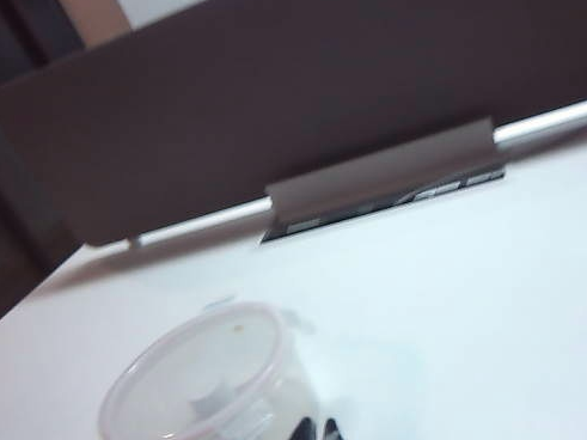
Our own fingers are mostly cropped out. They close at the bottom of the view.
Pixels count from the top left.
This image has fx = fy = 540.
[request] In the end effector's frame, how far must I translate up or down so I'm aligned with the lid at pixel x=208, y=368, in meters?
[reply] Down: 0.259 m.
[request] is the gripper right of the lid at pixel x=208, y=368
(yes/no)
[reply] Yes.
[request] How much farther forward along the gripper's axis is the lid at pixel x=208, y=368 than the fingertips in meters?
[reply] About 0.244 m.
